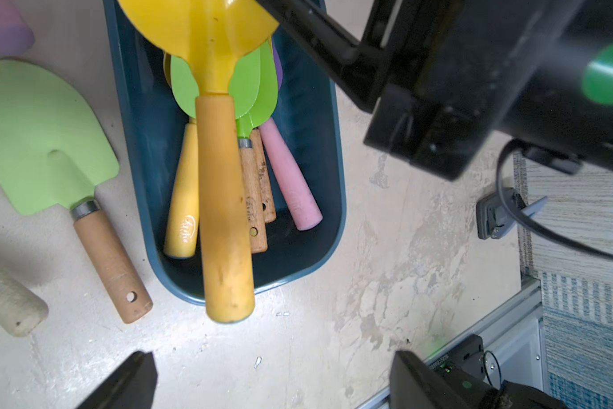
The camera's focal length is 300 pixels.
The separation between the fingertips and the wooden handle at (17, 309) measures 6.9 in.
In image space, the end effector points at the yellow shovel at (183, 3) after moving up.
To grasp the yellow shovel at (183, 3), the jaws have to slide left.
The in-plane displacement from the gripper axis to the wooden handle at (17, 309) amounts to 6.0 in left and 1.9 in down.
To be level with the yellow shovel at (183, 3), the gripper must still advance 2.7 in.
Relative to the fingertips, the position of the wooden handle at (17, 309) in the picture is higher.
